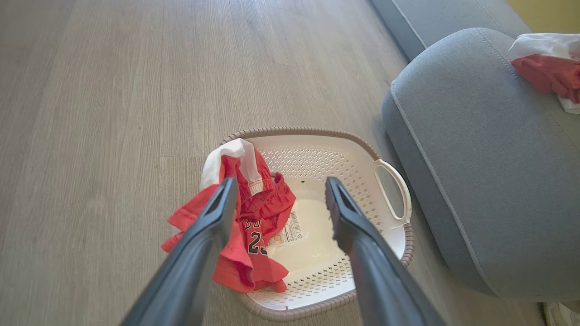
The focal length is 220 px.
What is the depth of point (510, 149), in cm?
38.3
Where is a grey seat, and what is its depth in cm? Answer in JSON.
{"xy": [484, 134], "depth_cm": 41.7}
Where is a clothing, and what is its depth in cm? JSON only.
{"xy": [248, 272], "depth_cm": 21.4}
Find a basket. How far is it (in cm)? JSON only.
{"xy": [311, 153], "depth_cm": 40.1}
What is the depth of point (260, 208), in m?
0.387
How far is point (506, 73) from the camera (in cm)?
39.8
